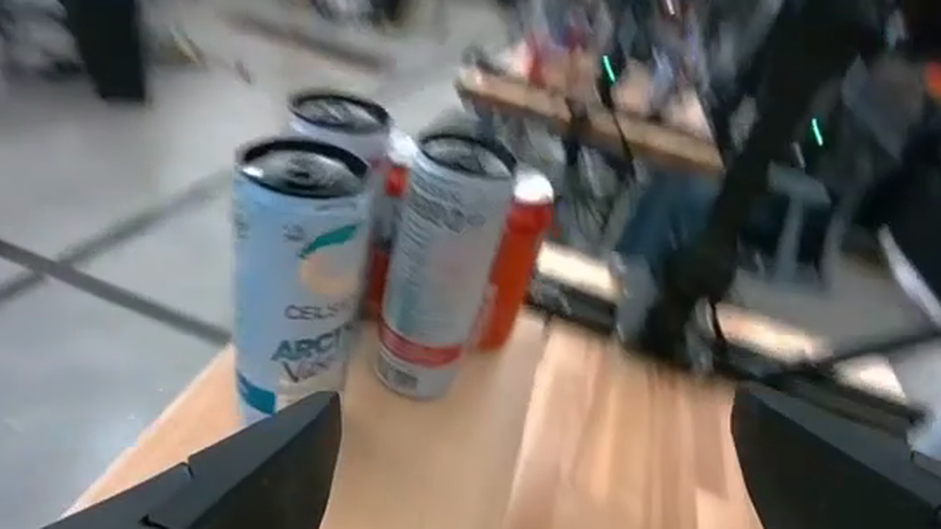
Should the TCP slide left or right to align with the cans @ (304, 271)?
Hmm, left.
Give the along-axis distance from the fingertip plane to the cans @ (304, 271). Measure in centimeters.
Looks like 12.9 centimeters.
